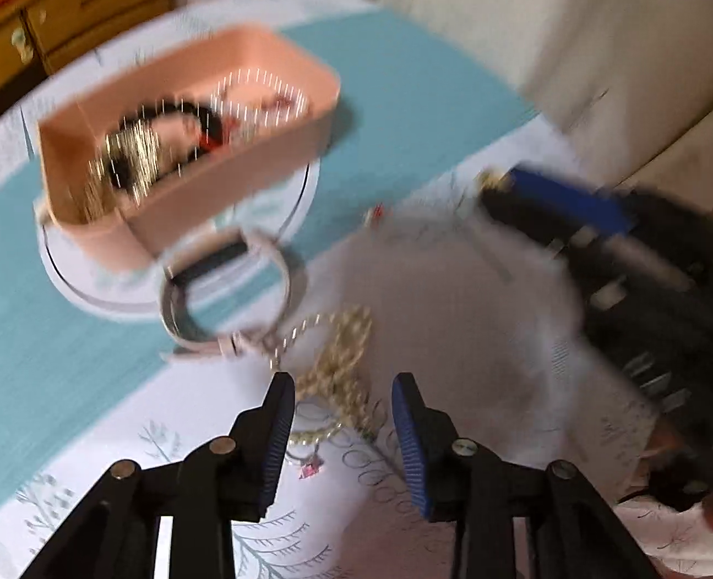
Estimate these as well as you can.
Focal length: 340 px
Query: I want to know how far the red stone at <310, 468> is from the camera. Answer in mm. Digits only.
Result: 144
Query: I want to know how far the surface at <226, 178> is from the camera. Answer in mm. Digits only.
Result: 154
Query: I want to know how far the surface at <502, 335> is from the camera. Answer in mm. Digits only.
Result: 188
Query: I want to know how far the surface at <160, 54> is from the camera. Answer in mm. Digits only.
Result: 162
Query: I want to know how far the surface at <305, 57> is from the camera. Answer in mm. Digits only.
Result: 178
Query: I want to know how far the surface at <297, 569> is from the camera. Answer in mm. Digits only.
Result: 124
